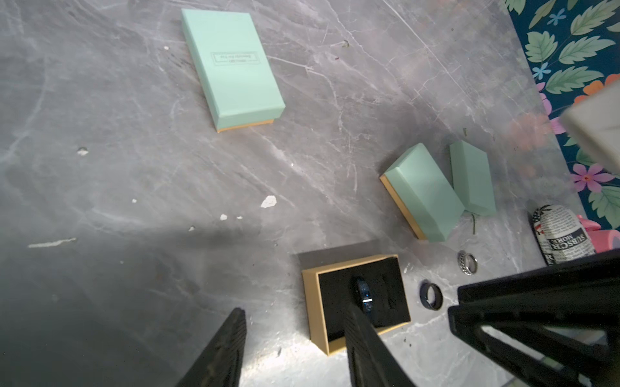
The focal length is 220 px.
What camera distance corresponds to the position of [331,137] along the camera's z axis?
8.32 inches

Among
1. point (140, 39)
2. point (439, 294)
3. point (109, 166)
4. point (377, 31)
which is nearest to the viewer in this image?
point (109, 166)

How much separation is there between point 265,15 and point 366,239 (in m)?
0.226

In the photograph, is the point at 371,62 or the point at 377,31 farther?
the point at 377,31

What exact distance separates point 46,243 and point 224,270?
9.4cm

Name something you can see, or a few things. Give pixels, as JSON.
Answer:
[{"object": "dark ring", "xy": [364, 294]}]

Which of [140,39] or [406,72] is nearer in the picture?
[140,39]

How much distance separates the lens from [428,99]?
29.4 centimetres

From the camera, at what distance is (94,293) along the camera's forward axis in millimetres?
119

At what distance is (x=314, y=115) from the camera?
0.209m

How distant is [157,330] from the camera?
126 mm

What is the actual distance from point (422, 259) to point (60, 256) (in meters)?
0.276

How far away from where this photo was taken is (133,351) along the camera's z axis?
12.0 cm

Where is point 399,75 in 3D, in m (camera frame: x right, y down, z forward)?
(0.129, -0.144, 0.280)

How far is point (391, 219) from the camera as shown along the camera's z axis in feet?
0.714

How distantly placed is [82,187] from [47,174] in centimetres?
1.7

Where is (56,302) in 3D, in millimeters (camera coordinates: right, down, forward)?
(-127, 53, 113)

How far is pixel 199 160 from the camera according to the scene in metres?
0.158
